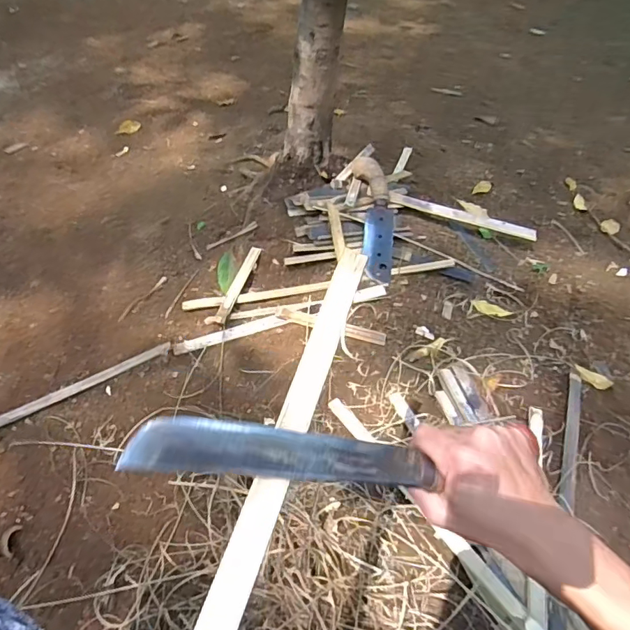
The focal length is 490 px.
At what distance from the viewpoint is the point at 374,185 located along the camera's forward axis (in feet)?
4.197

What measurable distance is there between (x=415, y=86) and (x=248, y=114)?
0.845m

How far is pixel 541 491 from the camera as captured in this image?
369 mm

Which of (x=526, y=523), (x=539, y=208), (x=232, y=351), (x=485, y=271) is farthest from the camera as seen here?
(x=539, y=208)

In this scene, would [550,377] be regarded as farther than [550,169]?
No

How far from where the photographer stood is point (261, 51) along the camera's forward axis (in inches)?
94.47

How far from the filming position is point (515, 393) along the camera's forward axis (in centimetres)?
105.7

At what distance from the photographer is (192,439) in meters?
0.328

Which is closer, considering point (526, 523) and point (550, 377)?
point (526, 523)

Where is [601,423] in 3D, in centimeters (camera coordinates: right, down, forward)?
(59.7, 22.6, 102.3)

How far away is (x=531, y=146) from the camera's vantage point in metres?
1.907

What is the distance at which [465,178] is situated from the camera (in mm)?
1612

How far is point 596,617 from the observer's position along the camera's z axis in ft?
1.064

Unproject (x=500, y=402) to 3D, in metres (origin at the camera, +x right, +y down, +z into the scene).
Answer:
(0.392, 0.186, 1.034)

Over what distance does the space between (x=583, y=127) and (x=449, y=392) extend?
174.7 cm

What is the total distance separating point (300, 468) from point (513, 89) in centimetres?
235.5

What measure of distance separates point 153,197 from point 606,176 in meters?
1.614

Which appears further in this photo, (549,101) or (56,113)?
(549,101)

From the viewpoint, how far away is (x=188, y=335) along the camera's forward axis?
3.508 feet

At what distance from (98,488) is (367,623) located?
50.6 centimetres

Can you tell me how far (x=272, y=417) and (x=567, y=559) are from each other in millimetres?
676

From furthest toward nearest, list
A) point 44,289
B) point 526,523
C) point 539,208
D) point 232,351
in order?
point 539,208
point 44,289
point 232,351
point 526,523

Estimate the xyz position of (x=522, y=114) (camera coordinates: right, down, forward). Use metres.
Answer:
(0.839, -0.809, 1.981)
